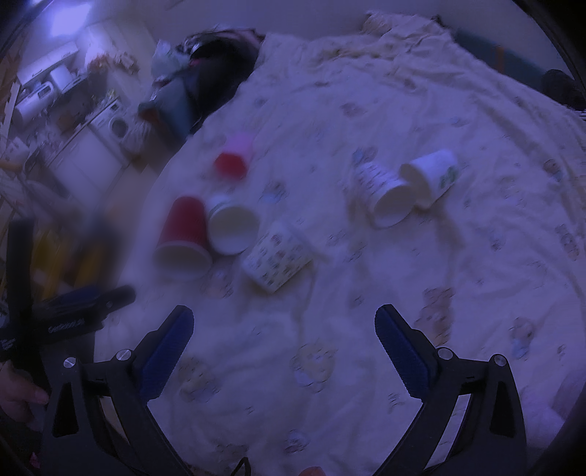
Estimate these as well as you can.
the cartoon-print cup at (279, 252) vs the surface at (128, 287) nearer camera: surface at (128, 287)
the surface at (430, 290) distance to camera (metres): 0.216
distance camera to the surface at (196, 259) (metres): 0.297
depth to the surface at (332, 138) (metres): 0.400
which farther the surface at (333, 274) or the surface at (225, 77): surface at (225, 77)
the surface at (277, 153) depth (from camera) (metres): 0.422
